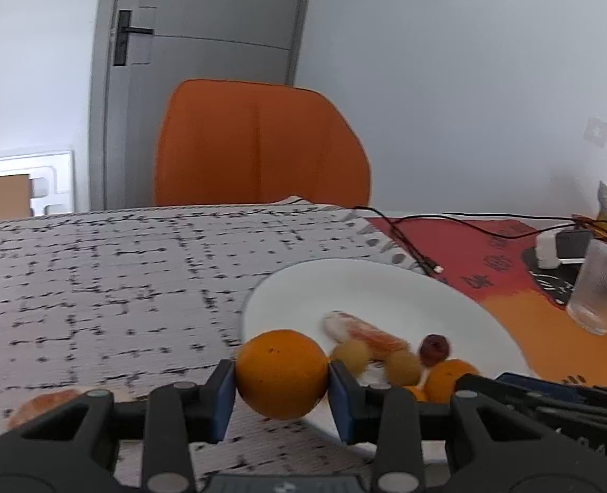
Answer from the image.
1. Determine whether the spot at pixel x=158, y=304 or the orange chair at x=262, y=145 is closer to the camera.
the spot at pixel x=158, y=304
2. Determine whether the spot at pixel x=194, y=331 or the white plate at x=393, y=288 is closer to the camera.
the spot at pixel x=194, y=331
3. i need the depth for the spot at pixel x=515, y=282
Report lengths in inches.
around 19 in
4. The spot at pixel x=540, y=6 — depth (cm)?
around 66 cm
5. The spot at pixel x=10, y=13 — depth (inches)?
around 39 in
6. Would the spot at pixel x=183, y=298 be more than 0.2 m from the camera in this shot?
yes
